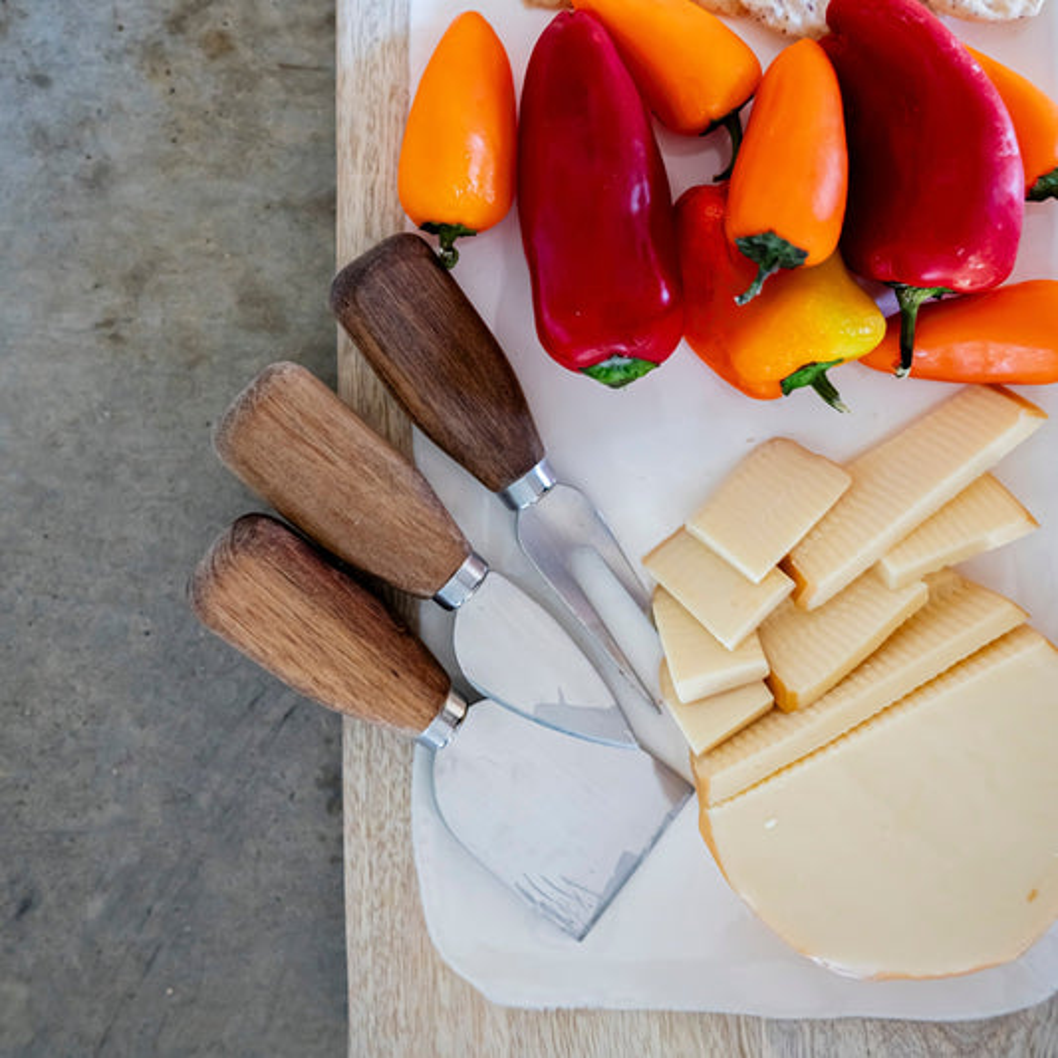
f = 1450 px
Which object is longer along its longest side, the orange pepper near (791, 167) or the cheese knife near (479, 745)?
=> the cheese knife
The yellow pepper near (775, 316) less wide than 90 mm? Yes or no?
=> yes
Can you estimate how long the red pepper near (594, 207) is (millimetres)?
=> 93 mm
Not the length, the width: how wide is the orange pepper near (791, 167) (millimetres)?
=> 27 mm
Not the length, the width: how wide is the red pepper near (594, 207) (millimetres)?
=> 37 mm
